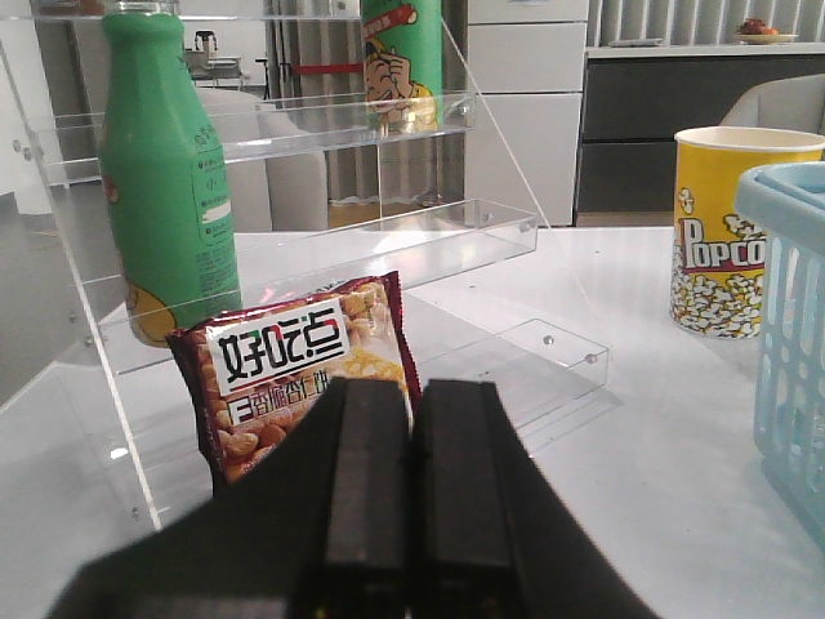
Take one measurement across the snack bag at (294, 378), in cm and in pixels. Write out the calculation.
Real span ≈ 13.2 cm
Opposite edges: (195, 408), (408, 345)
Span in the image = √((408 − 195)² + (408 − 345)²) = 222 px
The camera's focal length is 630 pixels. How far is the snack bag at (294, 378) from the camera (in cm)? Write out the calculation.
Distance from the camera = focal length × real span / span in the image = 630 × 13.2 / 222 = 37.5 cm
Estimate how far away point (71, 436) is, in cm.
46.2
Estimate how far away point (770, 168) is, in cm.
38.3
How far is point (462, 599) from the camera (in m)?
0.07
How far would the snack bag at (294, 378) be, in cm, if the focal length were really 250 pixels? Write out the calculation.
Distance from the camera = focal length × real span / span in the image = 250 × 13.2 / 222 = 14.9 cm
